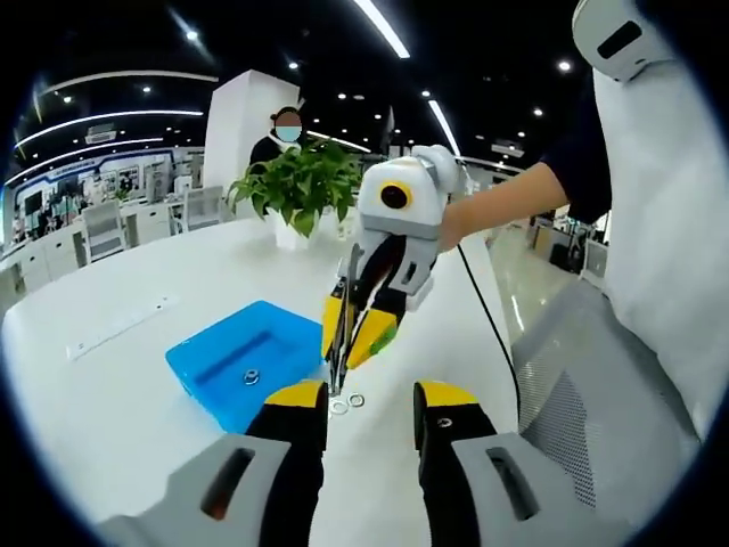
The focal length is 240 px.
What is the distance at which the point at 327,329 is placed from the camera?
0.172 m

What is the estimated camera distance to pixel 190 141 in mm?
3739

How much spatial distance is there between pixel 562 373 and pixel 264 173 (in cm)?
77.9

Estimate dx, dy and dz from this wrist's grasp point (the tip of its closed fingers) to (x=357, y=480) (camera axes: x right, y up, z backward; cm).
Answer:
(-1.4, -11.8, -3.5)

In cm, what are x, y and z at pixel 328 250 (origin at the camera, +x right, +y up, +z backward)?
(-12.8, 7.7, -74.2)

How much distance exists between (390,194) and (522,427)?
31.4 cm

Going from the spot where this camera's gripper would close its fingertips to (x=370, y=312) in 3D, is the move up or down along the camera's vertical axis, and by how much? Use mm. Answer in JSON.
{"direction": "up", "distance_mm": 31}

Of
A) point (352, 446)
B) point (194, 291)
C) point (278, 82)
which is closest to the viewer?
point (352, 446)

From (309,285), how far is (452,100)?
4356mm

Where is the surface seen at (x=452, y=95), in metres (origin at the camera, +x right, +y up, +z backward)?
(1.379, 2.979, -3.000)

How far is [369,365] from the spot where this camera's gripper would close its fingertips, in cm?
19.3

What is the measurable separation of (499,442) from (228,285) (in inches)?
20.63

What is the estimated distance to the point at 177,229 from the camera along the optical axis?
1.986 meters

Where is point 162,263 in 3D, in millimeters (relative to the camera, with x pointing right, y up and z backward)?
(-593, 31, -498)

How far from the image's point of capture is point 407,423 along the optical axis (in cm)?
21.6

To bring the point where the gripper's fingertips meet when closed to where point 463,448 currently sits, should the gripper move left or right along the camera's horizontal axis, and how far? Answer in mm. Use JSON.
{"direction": "right", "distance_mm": 25}

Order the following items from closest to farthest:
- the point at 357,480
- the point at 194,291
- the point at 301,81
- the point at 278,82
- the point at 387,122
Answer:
the point at 357,480 < the point at 194,291 < the point at 387,122 < the point at 278,82 < the point at 301,81

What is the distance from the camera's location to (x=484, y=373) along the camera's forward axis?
29.2cm

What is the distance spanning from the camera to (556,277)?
143.52 inches

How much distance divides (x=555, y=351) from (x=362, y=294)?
0.977ft

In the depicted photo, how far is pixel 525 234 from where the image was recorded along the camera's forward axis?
5.075 metres

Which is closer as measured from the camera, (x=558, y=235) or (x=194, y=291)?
(x=194, y=291)

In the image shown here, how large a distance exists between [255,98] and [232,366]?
11.742 feet

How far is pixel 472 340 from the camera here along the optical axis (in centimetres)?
36.5

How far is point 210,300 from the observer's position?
1.262 feet

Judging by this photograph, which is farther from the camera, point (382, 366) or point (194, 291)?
point (194, 291)

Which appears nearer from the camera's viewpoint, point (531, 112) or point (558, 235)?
point (531, 112)
